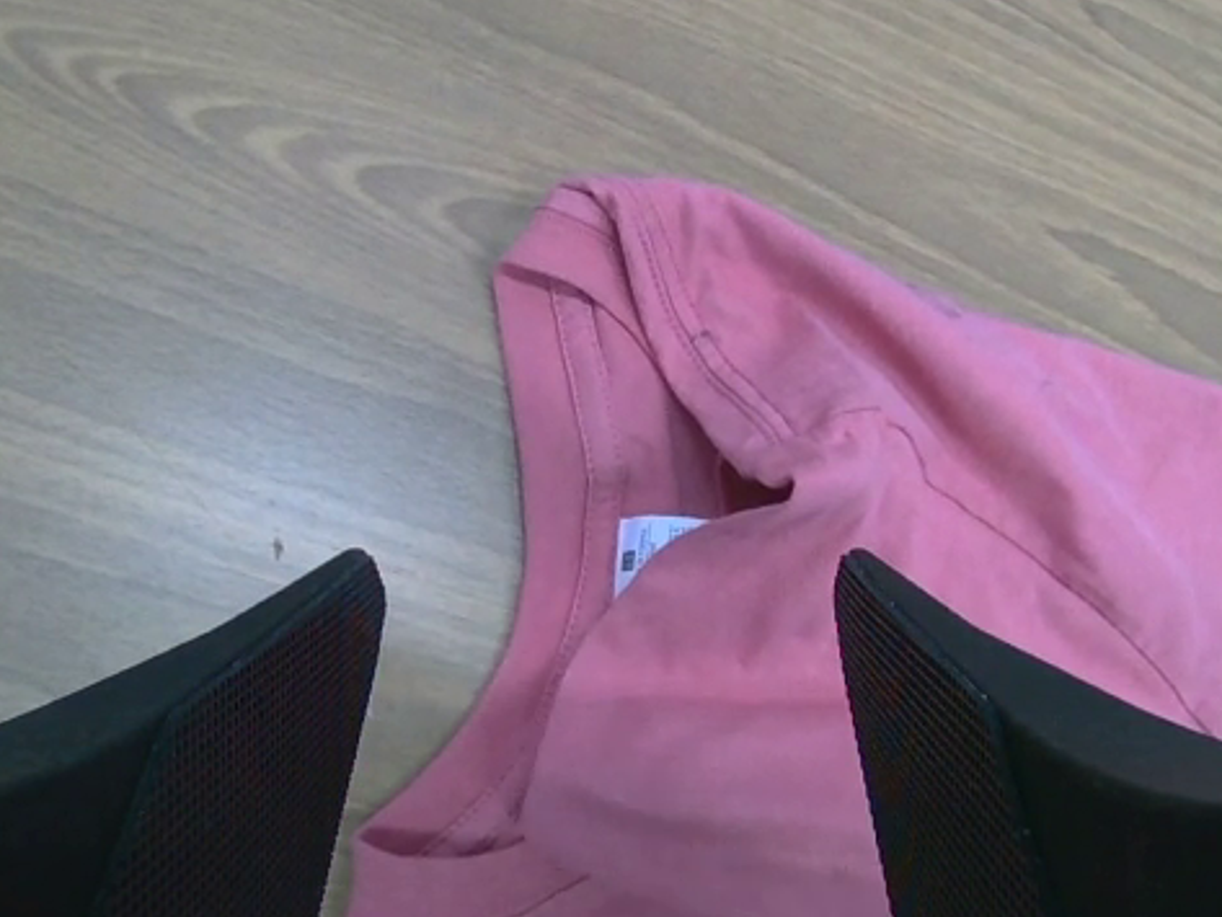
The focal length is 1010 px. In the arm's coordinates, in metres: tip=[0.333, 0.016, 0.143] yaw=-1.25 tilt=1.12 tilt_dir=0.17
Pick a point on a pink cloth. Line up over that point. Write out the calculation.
Pink cloth: at (629, 864)
Spot straight below the gripper: (487, 608)
Error right in the picture ≈ 0.038 m
Error up in the picture ≈ -0.066 m
Picture right, in the arm's axes = (cos(yaw), sin(yaw)) = (cos(-1.25), sin(-1.25)) = (0.315, -0.949)
Picture up, in the arm's axes = (-sin(yaw), cos(yaw)) = (0.949, 0.315)
Move = error right × picture right + error up × picture up = 0.038 × (0.315, -0.949) + (-0.066) × (0.949, 0.315) = (-0.051, -0.057) m
Target = tip + move = (0.333, 0.016) + (-0.051, -0.057) = (0.282, -0.041) m
Length of the move = √((-0.051)² + (-0.057)²) = 0.076 m
Lined up before moving (within 0.02 m)? 0.076 ≥ 0.02, so no
